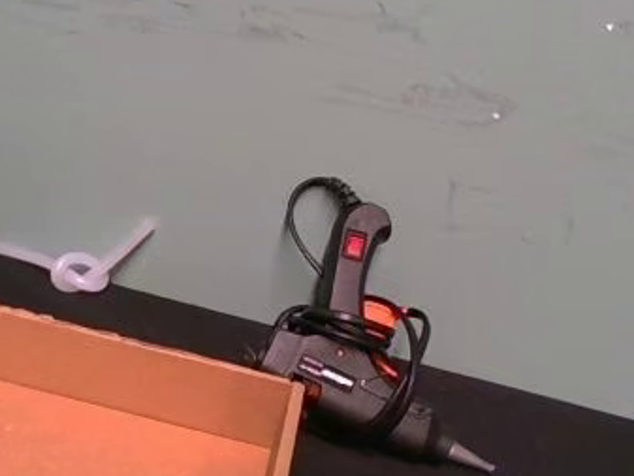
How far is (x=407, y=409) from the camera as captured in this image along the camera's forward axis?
33.6cm

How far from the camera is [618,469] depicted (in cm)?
37.3

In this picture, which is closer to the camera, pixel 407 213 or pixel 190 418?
pixel 190 418

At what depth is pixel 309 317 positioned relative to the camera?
350 mm

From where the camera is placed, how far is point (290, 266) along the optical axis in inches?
16.18

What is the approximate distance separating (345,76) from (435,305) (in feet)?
0.437

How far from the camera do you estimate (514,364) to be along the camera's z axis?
0.413m

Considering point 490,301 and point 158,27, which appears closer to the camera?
point 158,27

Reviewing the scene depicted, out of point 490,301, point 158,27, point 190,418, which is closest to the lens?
point 190,418

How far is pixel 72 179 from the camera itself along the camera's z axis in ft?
1.356

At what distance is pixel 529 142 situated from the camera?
0.361 m

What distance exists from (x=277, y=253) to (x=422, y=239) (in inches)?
3.13

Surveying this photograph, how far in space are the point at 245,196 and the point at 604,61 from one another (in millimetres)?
188

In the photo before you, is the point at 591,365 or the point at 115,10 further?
the point at 591,365

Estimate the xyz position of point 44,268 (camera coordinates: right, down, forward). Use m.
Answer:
(-0.160, 0.018, 0.432)

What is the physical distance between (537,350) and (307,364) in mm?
142

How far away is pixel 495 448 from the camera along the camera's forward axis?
369 mm

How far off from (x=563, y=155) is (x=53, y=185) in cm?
27.3

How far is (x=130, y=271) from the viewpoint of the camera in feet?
1.413

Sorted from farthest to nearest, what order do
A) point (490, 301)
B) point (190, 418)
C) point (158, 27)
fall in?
point (490, 301) → point (158, 27) → point (190, 418)

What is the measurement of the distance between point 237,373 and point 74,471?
0.079 m

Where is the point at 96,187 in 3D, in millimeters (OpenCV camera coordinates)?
(-122, -28, 412)

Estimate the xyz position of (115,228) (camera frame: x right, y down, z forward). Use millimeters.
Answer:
(-114, -5, 421)
